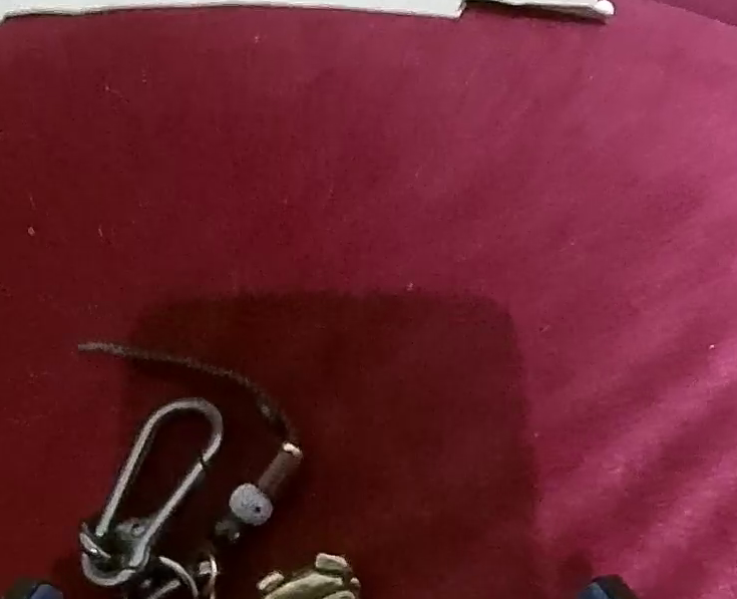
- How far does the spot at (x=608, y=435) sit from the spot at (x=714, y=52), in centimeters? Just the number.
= 20.6
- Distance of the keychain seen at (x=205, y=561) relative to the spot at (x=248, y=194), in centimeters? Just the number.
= 9.5
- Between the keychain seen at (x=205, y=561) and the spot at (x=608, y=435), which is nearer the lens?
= keychain seen at (x=205, y=561)
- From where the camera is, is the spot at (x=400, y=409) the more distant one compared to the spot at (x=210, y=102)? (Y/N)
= N
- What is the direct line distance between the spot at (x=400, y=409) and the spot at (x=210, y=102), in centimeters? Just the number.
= 11.4
